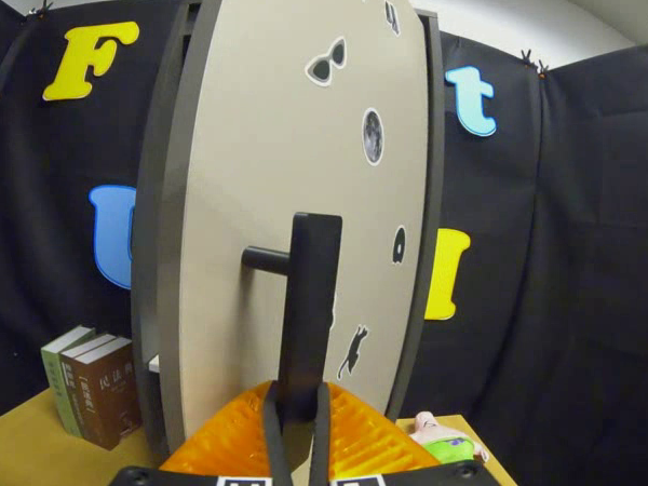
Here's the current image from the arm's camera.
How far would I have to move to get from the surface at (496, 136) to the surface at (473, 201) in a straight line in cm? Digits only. 19.0
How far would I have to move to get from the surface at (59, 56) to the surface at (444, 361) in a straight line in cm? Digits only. 119.2
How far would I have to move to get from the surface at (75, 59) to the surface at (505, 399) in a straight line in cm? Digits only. 137.9
